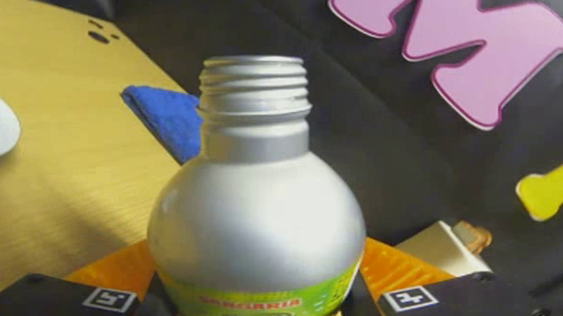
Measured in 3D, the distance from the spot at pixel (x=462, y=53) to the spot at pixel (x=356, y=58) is 18 cm.
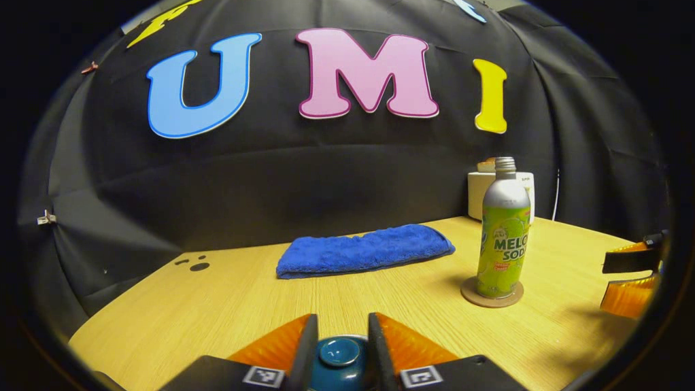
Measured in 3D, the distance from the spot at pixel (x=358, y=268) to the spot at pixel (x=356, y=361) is 28 cm.
